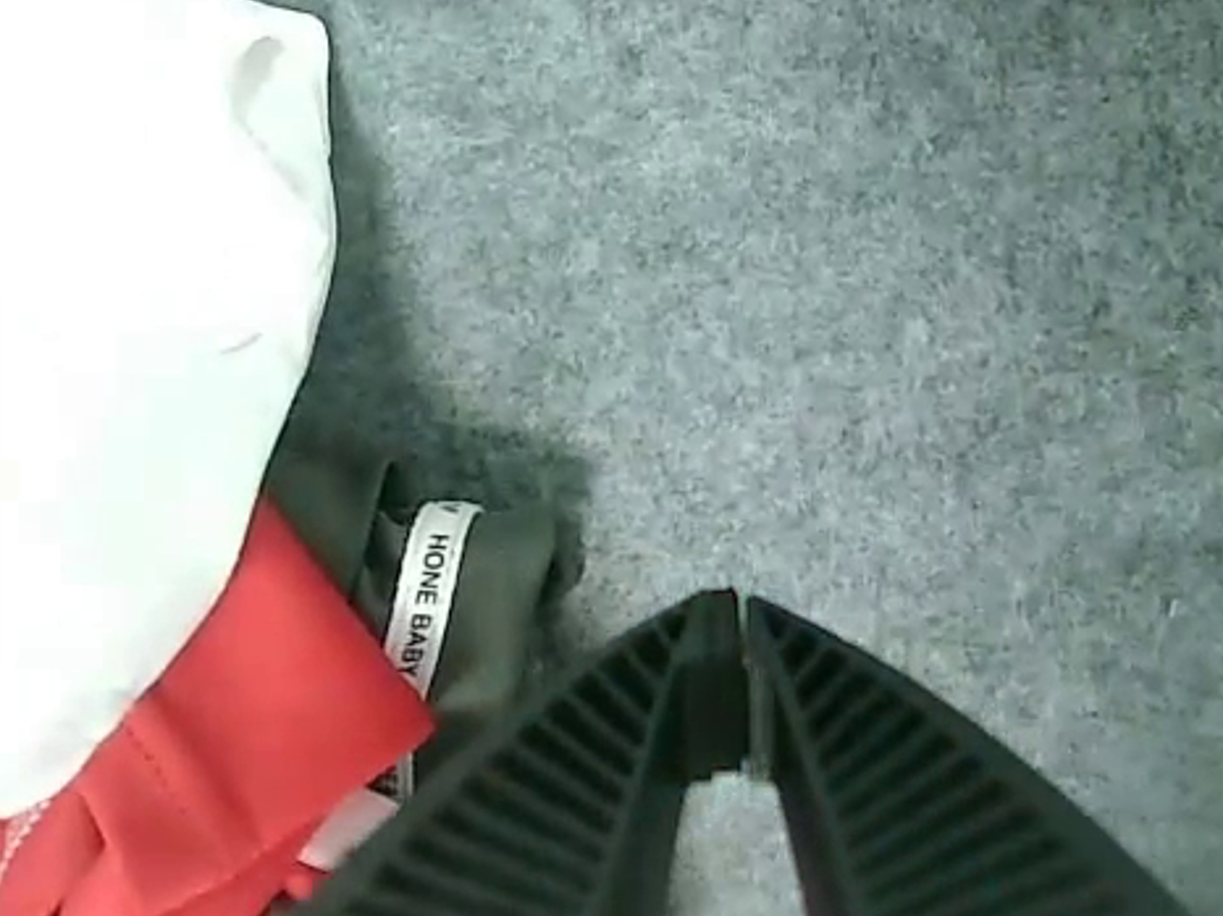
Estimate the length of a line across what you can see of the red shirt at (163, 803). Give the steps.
Physical size ≈ 3.4 cm
Edges: (96, 756), (284, 889)
Size in pixels = sqrt((284 - 96)^2 + (889 - 756)^2) = 230 px
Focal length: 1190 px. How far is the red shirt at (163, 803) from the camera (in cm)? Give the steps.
Depth = focal length * physical size / size in pixels = 1190 * 3.4 / 230 = 17.6 cm
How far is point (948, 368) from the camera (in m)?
0.22
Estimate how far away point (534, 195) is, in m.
0.21
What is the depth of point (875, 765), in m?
0.10
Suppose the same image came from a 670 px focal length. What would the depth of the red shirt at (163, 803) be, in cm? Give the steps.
Depth = focal length * physical size / size in pixels = 670 * 3.4 / 230 = 9.9 cm
